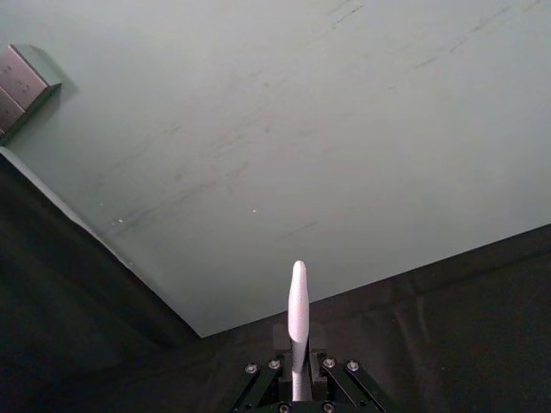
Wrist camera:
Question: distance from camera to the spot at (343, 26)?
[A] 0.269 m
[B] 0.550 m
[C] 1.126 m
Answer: B

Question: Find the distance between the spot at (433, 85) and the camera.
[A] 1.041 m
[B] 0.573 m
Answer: B

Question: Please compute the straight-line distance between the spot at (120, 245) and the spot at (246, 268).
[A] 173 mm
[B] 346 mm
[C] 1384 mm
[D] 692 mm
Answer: B

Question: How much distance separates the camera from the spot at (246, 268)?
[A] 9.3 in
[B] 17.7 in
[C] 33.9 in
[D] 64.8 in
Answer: C

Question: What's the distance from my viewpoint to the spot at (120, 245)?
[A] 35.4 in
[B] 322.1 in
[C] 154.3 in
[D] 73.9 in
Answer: A

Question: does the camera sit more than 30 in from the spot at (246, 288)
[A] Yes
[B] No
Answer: A

